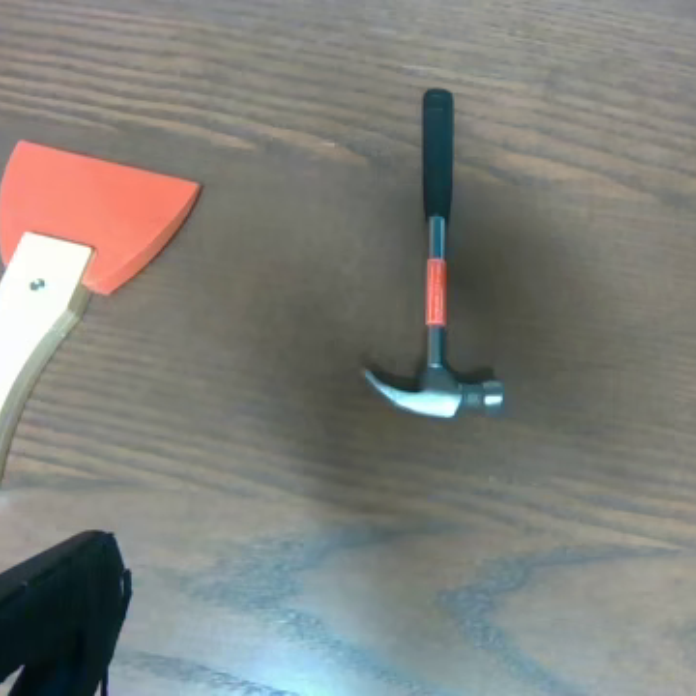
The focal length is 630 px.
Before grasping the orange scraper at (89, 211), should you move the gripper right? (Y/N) N
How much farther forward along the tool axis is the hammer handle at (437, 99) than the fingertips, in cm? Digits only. 30.2
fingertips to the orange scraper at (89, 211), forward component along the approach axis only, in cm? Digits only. 23.7
